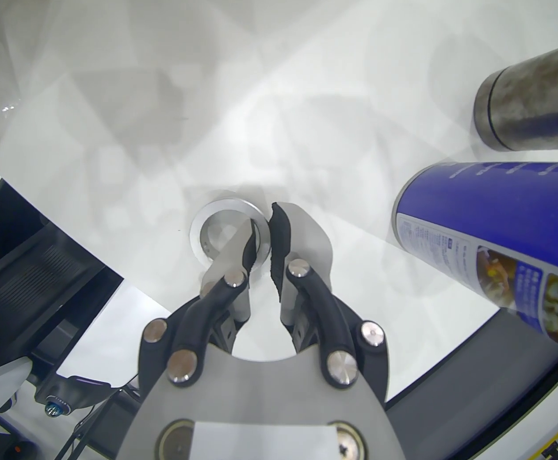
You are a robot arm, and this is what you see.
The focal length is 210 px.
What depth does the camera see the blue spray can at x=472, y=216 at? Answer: Approx. 9 cm.
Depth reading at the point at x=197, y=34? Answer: Approx. 11 cm.
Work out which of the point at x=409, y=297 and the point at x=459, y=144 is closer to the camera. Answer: The point at x=459, y=144.
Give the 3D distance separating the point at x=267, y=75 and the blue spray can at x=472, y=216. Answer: Approx. 12 cm.
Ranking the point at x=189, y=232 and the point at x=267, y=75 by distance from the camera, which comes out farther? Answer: The point at x=189, y=232.
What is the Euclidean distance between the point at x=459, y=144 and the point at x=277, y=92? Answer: Approx. 12 cm.
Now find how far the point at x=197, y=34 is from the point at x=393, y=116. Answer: Approx. 12 cm.
